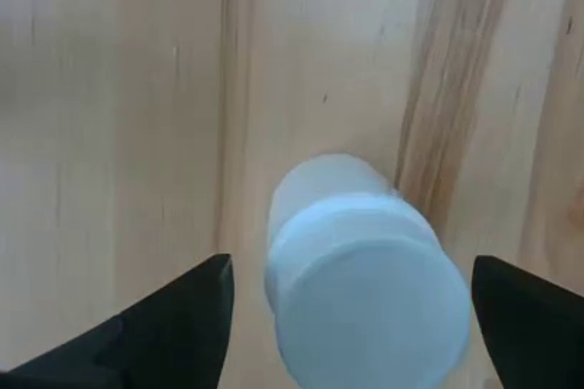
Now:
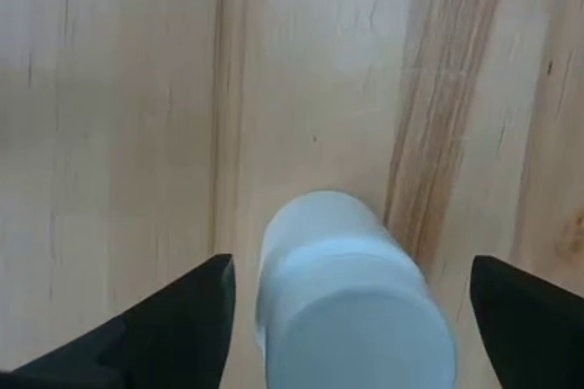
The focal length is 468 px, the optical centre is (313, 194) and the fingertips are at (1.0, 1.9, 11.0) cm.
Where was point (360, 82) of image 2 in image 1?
[371, 43]
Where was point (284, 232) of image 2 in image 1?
[291, 199]
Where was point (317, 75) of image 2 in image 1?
[327, 35]
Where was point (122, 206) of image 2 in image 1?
[128, 171]
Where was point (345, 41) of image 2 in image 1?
[356, 1]
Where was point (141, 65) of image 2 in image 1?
[147, 24]
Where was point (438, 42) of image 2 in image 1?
[453, 0]
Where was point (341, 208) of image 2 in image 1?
[352, 169]
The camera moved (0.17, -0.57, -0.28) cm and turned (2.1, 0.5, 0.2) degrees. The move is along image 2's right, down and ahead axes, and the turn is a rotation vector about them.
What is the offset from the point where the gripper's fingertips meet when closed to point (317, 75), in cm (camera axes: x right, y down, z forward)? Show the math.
In image 1: (327, 35)
Lens distortion: small
Without the rotation = (327, 35) rotated by (-2.1, -0.5, -0.2) degrees = (322, 54)
Disparity in y = 54 − 75 = -21 px
Pixels from centre = 54 − 194 = -140 px
Depth = (focal length × move down − pixels from centre × move ahead) ÷ disparity = (468 × (-0.57) − (-140) × (-0.28)) ÷ (-21) = (-266.76 − 39.2) ÷ (-21) = -305.96 ÷ (-21) = 14.6 cm
Right of the camera = (x − centre x) × depth ÷ focal length = (317 − 313) × 14.6 ÷ 468 = 0.1 cm
Down from the camera = (y − centre y) × depth ÷ focal length = (75 − 194) × 14.6 ÷ 468 = -3.7 cm
Offset = (right, down, depth) − fingertips = (0.1, -3.7, 14.6) − (1.0, 1.9, 11.0) = (-0.9, -5.6, 3.6) cm
Between the fingers? no
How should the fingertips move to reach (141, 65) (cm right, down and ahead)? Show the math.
In image 1: (147, 24)
Lens distortion: small
Without the rotation = (147, 24) rotated by (-2.1, -0.5, -0.2) degrees = (144, 43)
Disparity in y = 43 − 65 = -22 px
Pixels from centre = 43 − 194 = -151 px
Depth = (focal length × move down − pixels from centre × move ahead) ÷ disparity = (468 × (-0.57) − (-151) × (-0.28)) ÷ (-22) = (-266.76 − 42.28) ÷ (-22) = -309.04 ÷ (-22) = 14.0 cm
Right of the camera = (x − centre x) × depth ÷ focal length = (141 − 313) × 14.0 ÷ 468 = -5.1 cm
Down from the camera = (y − centre y) × depth ÷ focal length = (65 − 194) × 14.0 ÷ 468 = -3.9 cm
Offset = (right, down, depth) − fingertips = (-5.1, -3.9, 14.0) − (1.0, 1.9, 11.0) = (-6.1, -5.8, 3.0) cm
Between the fingers? no
